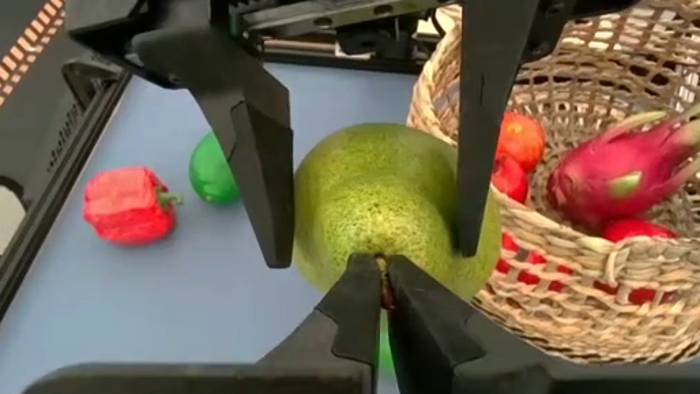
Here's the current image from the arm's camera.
Q: Tell me the distance from the viewpoint to the red pepper seen at (128, 206). Report lengths in millimeters. Roughly is fine. Tell me briefly.
A: 415 millimeters from the camera.
Q: Estimate how far from the lens the pink dragon fruit seen at (613, 171) is. Report lengths in millimeters. Roughly is fine. Tell me briefly.
A: Around 401 millimeters.
Q: Compared with the spot at pixel (17, 109), is the spot at pixel (603, 232) farther from the camera?
A: No.
Q: Compute the depth of the spot at pixel (574, 116) in camera coordinates. Report lengths in millimeters. Roughly is fine. Tell me briefly.
A: I'd say 556 millimeters.
Q: Would you say the spot at pixel (196, 44) is behind the spot at pixel (426, 348), depth-wise, from the camera's view?
A: Yes.
Q: Measure how far the spot at pixel (574, 116) and the pink dragon fruit seen at (613, 171) are from each other. Report lengths in millimeters. Roughly is fine. Tell me briefly.
A: Somewhere around 178 millimeters.
